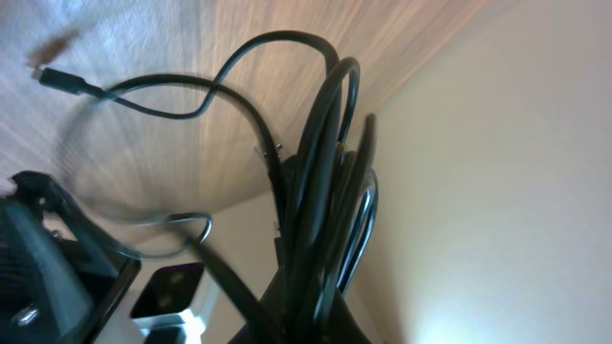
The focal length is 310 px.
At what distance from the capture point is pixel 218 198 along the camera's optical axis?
78.3 cm

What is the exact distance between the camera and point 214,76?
293mm

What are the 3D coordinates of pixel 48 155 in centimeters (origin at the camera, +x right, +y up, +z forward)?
(-24.5, 1.7, 29.1)

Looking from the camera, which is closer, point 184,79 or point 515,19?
point 184,79

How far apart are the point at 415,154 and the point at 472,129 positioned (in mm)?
137

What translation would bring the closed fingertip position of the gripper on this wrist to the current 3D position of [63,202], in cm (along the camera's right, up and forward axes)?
(-13.5, 1.7, 7.6)

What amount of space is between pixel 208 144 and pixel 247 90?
0.130 metres

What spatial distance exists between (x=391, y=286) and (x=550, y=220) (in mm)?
514

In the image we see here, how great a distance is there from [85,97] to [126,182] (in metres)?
0.220

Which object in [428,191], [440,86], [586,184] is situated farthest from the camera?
[428,191]

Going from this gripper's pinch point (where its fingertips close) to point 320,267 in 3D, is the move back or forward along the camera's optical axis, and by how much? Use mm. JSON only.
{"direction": "back", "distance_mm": 26}

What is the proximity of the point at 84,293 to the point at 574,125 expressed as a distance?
50.8 centimetres

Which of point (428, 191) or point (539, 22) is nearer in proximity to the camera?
point (539, 22)

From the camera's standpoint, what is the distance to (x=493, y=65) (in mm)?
428

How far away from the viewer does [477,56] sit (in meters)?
0.443

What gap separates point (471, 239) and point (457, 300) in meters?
0.177

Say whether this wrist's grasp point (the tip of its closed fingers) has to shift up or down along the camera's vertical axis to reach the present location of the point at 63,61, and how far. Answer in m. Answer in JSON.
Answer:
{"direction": "up", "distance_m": 0.107}

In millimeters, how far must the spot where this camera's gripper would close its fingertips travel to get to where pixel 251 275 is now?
916

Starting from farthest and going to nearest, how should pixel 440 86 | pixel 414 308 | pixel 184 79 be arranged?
pixel 414 308 → pixel 440 86 → pixel 184 79

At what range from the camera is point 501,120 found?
44.7 cm

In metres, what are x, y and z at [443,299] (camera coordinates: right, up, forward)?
(0.310, -0.288, 0.700)

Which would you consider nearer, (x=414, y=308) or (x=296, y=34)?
(x=296, y=34)

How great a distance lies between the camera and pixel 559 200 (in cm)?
41.7

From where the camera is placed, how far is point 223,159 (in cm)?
52.4

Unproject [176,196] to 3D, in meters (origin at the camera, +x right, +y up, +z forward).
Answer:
(-0.257, -0.046, 0.610)

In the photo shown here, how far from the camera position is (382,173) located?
0.726m

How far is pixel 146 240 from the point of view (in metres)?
0.881
